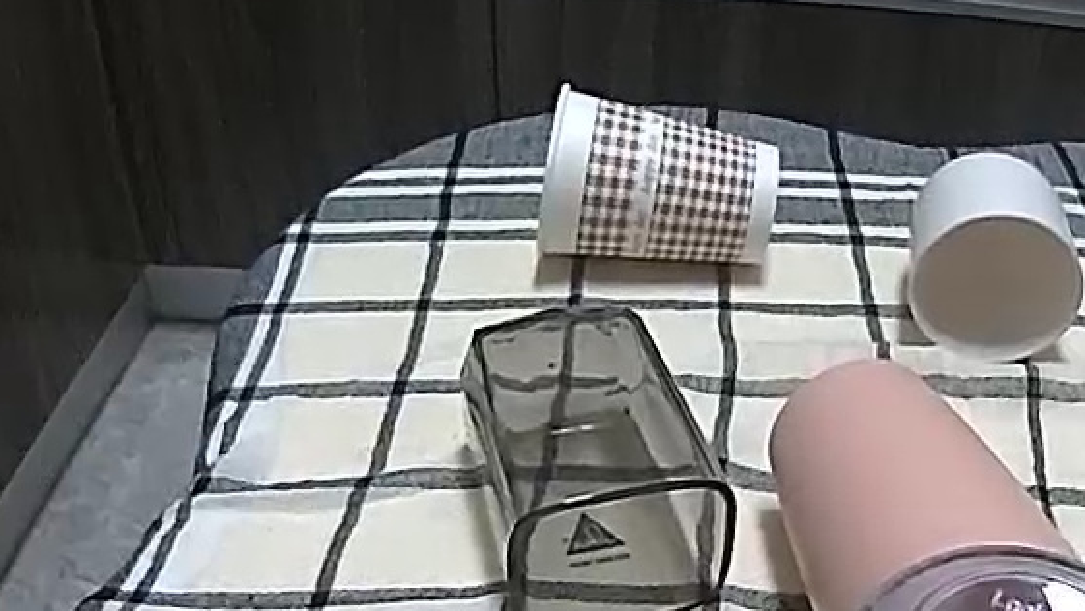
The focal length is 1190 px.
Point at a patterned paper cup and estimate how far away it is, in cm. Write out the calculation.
Position in the image: (654, 205)
Opposite edges: (546, 171), (776, 202)
Size in the image = sqrt((776 - 546)^2 + (202 - 171)^2) = 232 px
True size: about 9.4 cm
Distance from the camera = focal length * true size / size in the image = 1190 * 9.4 / 232 = 48.2 cm
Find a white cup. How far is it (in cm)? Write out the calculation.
Position in the image: (995, 258)
Opposite edges: (993, 151), (993, 360)
Size in the image = 360 - 151 = 209 px
True size: about 8.3 cm
Distance from the camera = focal length * true size / size in the image = 1190 * 8.3 / 209 = 47.3 cm
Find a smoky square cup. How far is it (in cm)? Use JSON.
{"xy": [586, 494], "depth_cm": 31.6}
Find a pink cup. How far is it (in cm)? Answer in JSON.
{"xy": [884, 484], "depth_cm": 31.7}
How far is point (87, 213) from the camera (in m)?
1.047
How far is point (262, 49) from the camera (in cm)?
103.4
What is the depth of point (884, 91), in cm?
101.0
